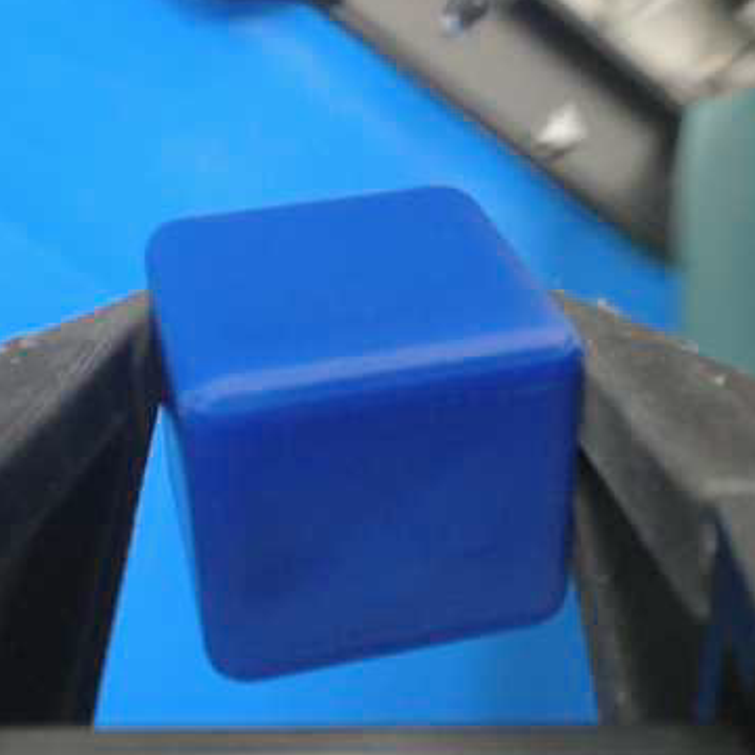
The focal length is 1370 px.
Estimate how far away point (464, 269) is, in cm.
14.5
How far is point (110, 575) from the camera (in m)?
0.138
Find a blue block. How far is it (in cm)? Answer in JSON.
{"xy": [374, 370], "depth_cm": 12.9}
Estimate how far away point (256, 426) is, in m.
0.127
